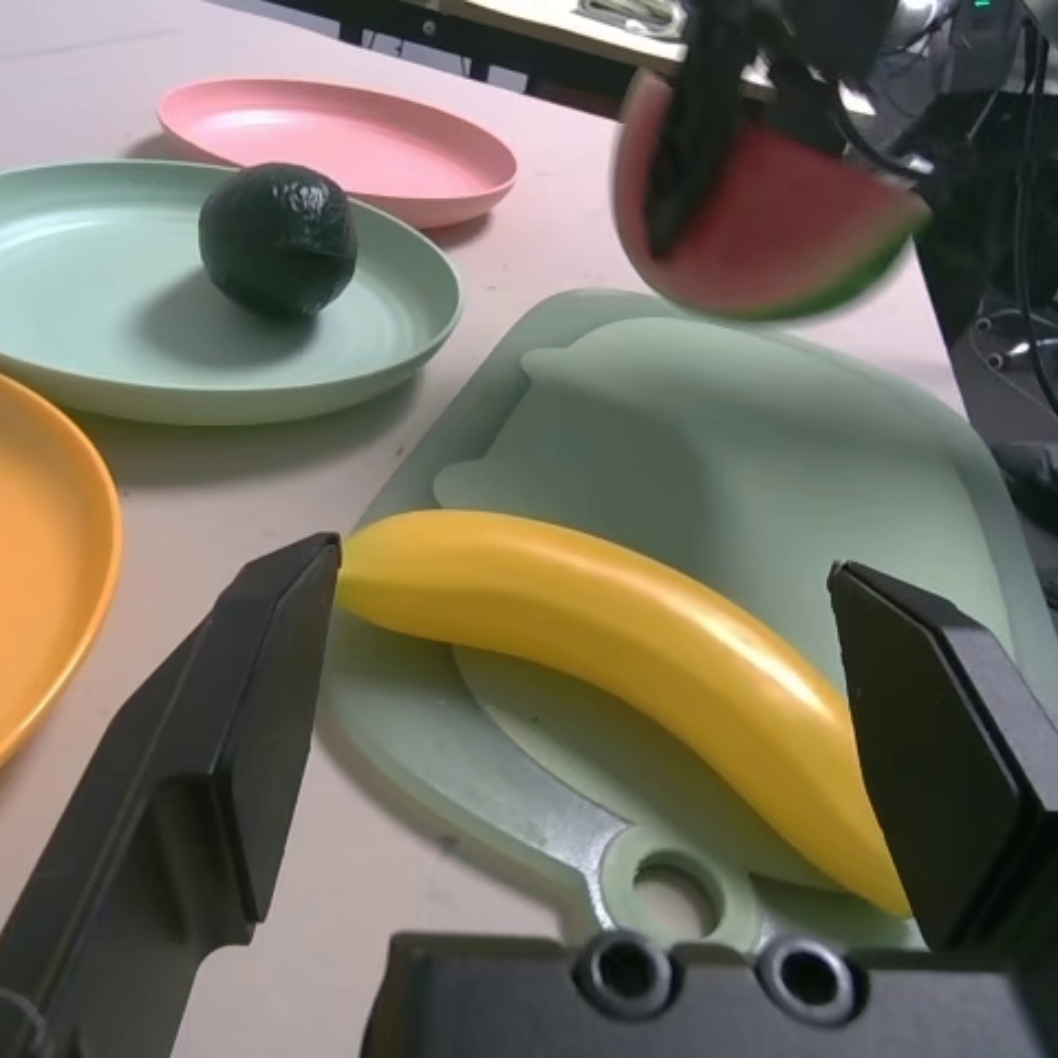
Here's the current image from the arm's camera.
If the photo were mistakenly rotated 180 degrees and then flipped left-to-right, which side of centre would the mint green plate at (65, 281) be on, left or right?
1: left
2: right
1

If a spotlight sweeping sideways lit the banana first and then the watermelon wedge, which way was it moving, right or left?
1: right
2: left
1

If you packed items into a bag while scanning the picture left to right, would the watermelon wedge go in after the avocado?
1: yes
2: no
1

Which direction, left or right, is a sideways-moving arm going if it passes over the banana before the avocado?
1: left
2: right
1

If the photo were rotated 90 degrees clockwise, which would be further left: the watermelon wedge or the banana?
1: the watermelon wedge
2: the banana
2

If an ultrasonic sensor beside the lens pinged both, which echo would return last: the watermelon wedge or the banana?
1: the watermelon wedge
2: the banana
1

